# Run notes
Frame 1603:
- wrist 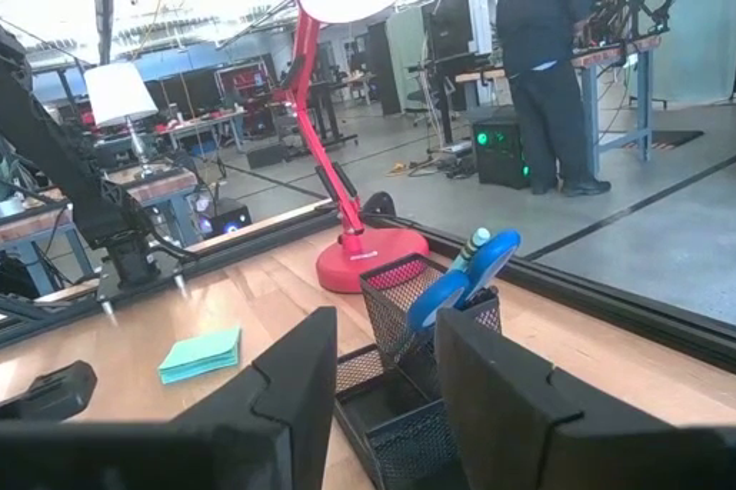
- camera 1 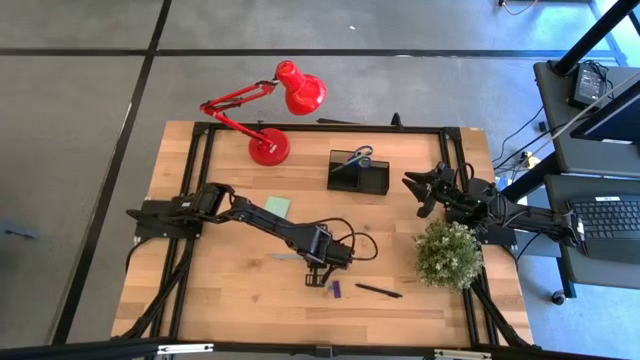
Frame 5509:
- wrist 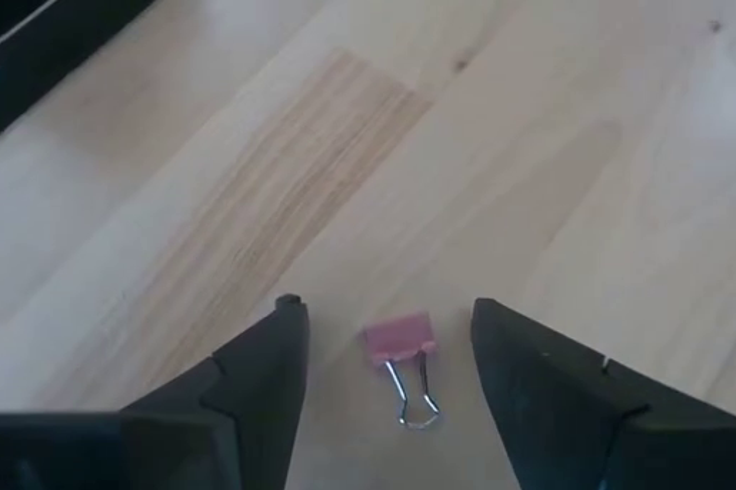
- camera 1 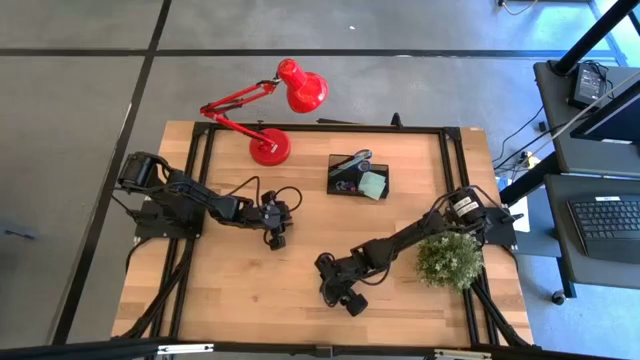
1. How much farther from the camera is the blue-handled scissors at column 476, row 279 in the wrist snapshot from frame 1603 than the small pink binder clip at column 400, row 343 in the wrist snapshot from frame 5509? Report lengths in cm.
13.2 centimeters
